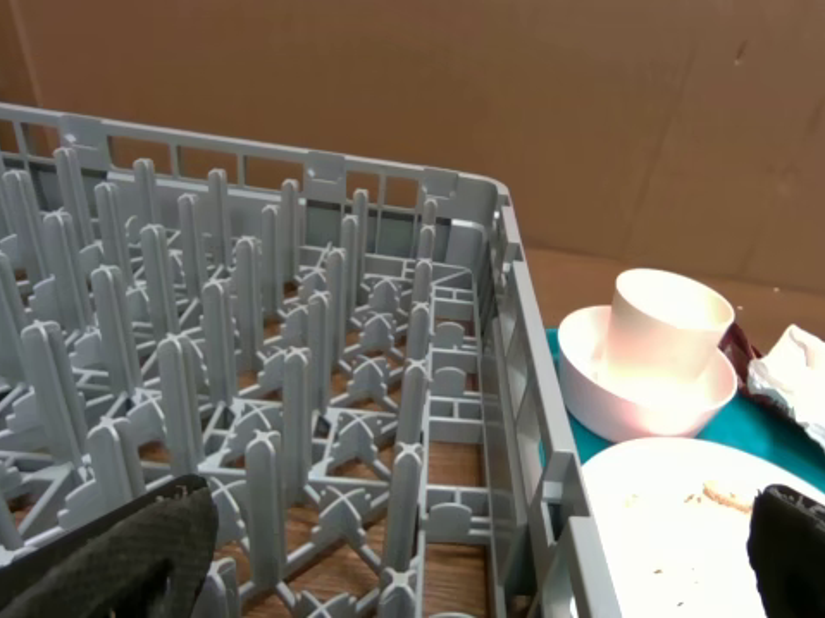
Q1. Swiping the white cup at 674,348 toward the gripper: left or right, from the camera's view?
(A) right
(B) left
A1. B

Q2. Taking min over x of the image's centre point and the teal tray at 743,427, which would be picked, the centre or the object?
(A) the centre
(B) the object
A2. A

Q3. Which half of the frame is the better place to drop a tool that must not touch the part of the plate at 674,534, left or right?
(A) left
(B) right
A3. A

